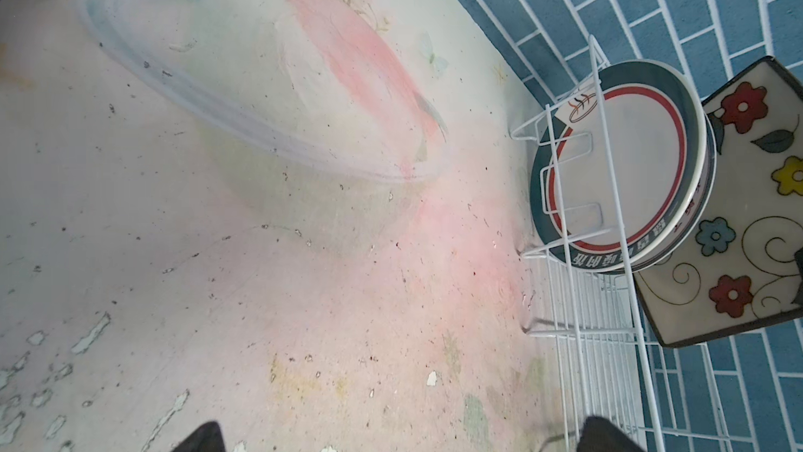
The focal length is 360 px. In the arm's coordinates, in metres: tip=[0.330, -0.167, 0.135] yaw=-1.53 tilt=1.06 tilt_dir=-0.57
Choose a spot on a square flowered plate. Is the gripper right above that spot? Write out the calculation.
Square flowered plate: pixel (773, 206)
Where the gripper would land: (220, 391)
Gap right in the image ≈ 0.356 m
Gap up in the image ≈ 0.124 m
Image right, in the arm's axes = (cos(yaw), sin(yaw)) = (cos(-1.53), sin(-1.53)) = (0.041, -0.999)
Image up, in the arm's axes = (-sin(yaw), cos(yaw)) = (0.999, 0.041)
Move = gap right · image right + gap up · image up = 0.356 · (0.041, -0.999) + 0.124 · (0.999, 0.041) = (0.138, -0.351) m
Target = tip + move = (0.330, -0.167) + (0.138, -0.351) = (0.468, -0.518) m
Length of the move = √(0.138² + (-0.351)²) = 0.377 m
Lined up (within 0.02 m)? 0.377 ≥ 0.02, so no
